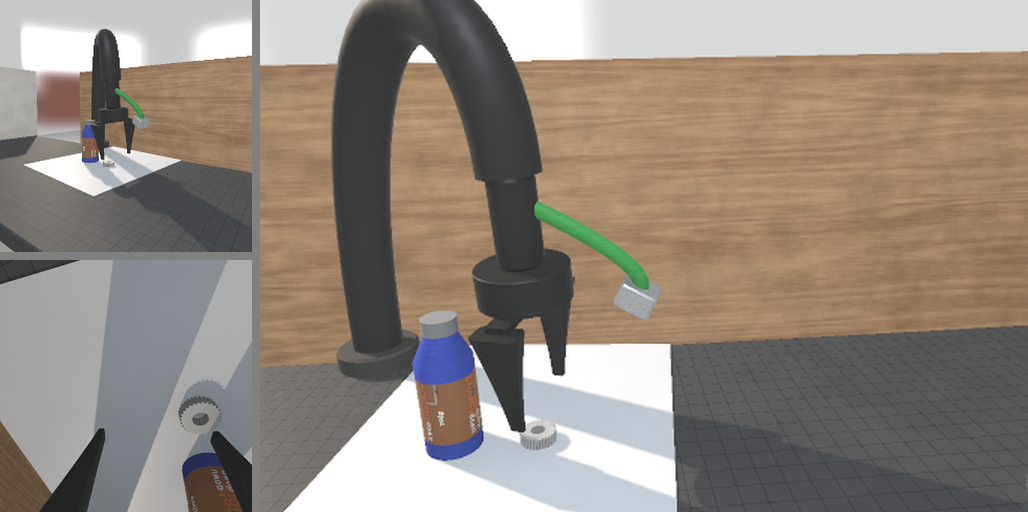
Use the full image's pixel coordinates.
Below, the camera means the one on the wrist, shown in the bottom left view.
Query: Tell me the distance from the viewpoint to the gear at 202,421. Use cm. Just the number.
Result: 12.7
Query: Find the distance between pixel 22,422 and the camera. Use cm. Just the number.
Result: 17.1
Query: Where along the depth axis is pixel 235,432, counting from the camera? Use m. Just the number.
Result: 0.133
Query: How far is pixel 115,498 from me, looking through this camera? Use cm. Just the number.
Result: 20.8
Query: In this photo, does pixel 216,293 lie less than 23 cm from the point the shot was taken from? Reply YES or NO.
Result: YES.
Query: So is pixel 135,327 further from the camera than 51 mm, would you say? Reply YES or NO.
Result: YES.
